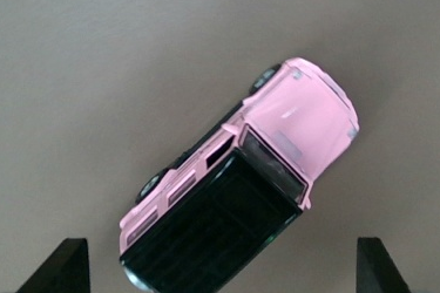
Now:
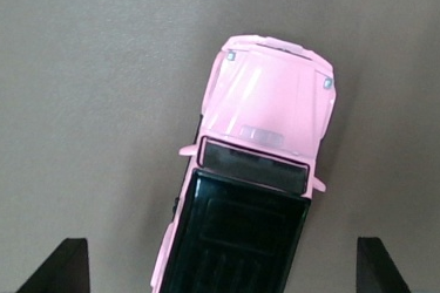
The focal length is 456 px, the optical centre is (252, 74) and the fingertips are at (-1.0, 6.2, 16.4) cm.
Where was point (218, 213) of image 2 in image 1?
[235, 186]
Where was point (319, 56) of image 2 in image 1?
[353, 108]
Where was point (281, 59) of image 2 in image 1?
[330, 96]
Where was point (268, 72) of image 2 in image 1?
[316, 102]
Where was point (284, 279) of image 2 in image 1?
[252, 257]
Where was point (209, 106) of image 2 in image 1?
[261, 101]
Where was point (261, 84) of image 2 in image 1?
[306, 109]
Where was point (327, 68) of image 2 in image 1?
[356, 120]
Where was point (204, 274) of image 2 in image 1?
[199, 226]
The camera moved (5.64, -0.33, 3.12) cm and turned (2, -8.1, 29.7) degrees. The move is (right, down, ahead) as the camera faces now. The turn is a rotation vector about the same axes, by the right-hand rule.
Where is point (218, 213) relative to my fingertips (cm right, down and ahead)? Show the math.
In image 1: (235, 186)
Lens distortion: small
Without the rotation = (235, 186) rotated by (-2, 8.1, -29.7) degrees = (360, 181)
Shift in x = 360 - 218 = 142 px
Pixels from centre = 360 - 252 = 108 px
Depth = (focal length * move right - pixels from centre * move ahead) / shift = (456 * 5.64 - 108 * 3.12) / 142 = (2571.84 - 336.96) / 142 = 2234.88 / 142 = 15.7 cm
Right of the camera = (x - centre x) * depth / focal length = (218 - 252) * 15.7 / 456 = -1.2 cm
Down from the camera = (y - centre y) * depth / focal length = (213 - 74) * 15.7 / 456 = 4.8 cm
From the fingertips = (right, down, depth) - fingertips = (-1.2, 4.8, 15.7) - (-1.0, 6.2, 16.4) = (-0.2, -1.4, -0.7) cm
If I closed now, would that point be between the fingertips? maybe
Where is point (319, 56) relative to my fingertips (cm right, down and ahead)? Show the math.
In image 1: (353, 108)
Lens distortion: small
Without the rotation = (353, 108) rotated by (-2, 8.1, -29.7) degrees = (429, 51)
Shift in x = 429 - 319 = 110 px
Pixels from centre = 429 - 252 = 177 px
Depth = (focal length * move right - pixels from centre * move ahead) / shift = (456 * 5.64 - 177 * 3.12) / 110 = (2571.84 - 552.24) / 110 = 2019.6 / 110 = 18.4 cm
Right of the camera = (x - centre x) * depth / focal length = (319 - 252) * 18.4 / 456 = 2.7 cm
Down from the camera = (y - centre y) * depth / focal length = (56 - 74) * 18.4 / 456 = -0.7 cm
From the fingertips = (right, down, depth) - fingertips = (2.7, -0.7, 18.4) - (-1.0, 6.2, 16.4) = (3.7, -6.9, 2.0) cm
If I closed now, would that point be between the fingertips? no
